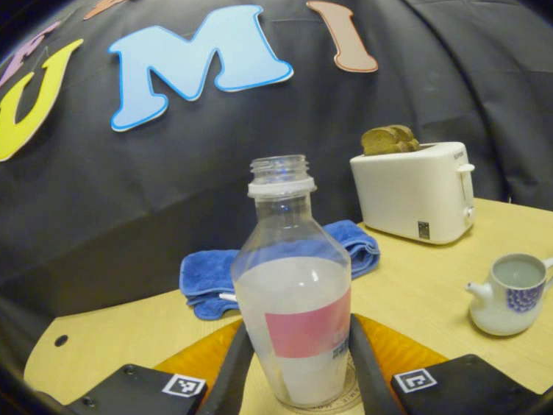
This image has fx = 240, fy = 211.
viewer distance to the folded blue towel located at (209, 274) ... 0.37 meters.
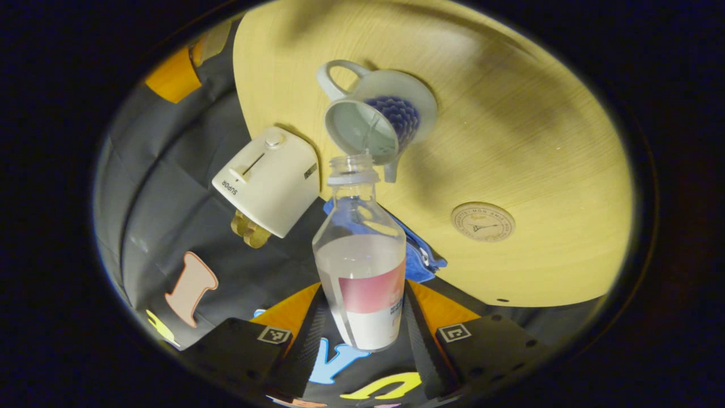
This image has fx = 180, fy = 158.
viewer distance to the round wooden coaster located at (482, 222) ... 0.22 meters.
